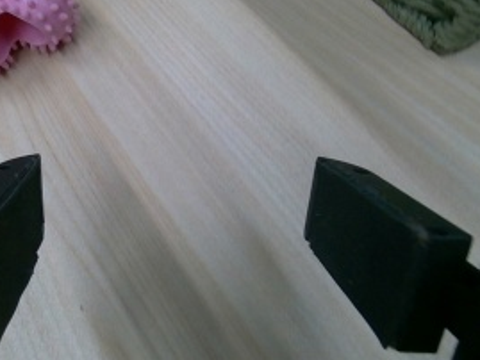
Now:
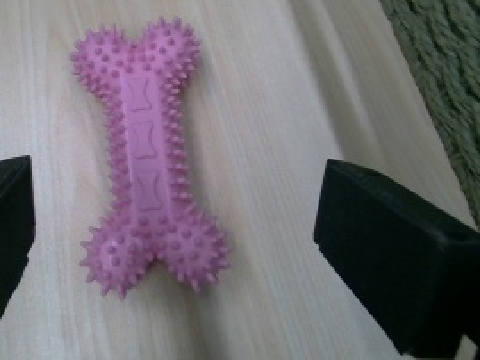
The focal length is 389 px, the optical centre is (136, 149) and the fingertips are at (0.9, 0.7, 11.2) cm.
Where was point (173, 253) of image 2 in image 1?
[17, 4]
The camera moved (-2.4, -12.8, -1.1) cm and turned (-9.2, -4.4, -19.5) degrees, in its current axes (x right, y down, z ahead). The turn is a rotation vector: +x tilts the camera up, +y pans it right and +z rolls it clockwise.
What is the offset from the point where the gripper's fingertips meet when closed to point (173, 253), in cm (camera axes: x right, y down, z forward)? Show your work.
In image 1: (17, 4)
Lens distortion: small
With the camera's turn undone = (17, 4) rotated by (9.2, 4.4, 19.5) degrees = (109, -98)
Shift in y = -98 - 253 = -351 px
Pixels from centre = -98 - 149 = -247 px
Depth = (focal length · move down - pixels from centre · move ahead) / shift = (389 · (-12.8) - (-247) · (-1.1)) / (-351) = (-4979.2 - 271.7) / (-351) = -5250.9 / (-351) = 15.0 cm
Right of the camera = (x - centre x) · depth / focal length = (173 - 136) · 15.0 / 389 = 1.4 cm
Down from the camera = (y - centre y) · depth / focal length = (253 - 149) · 15.0 / 389 = 4.0 cm
Offset = (right, down, depth) - fingertips = (1.4, 4.0, 15.0) - (0.9, 0.7, 11.2) = (0.5, 3.3, 3.8) cm
Between the fingers? no
